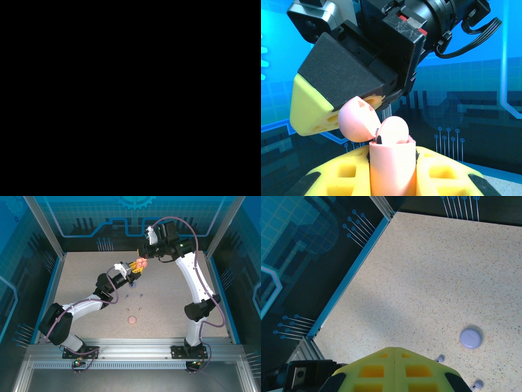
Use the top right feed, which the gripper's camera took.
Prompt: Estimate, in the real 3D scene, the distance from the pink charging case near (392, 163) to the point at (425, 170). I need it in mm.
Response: 14 millimetres.

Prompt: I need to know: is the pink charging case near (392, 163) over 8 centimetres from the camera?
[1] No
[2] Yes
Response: [1] No

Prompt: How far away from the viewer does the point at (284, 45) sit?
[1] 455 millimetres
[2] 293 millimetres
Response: [1] 455 millimetres

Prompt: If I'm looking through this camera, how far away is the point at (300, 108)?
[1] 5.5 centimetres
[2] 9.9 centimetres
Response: [2] 9.9 centimetres

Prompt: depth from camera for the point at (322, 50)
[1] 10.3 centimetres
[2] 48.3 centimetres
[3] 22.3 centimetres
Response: [1] 10.3 centimetres

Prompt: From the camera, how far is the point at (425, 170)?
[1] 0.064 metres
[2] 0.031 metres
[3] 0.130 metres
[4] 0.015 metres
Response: [1] 0.064 metres

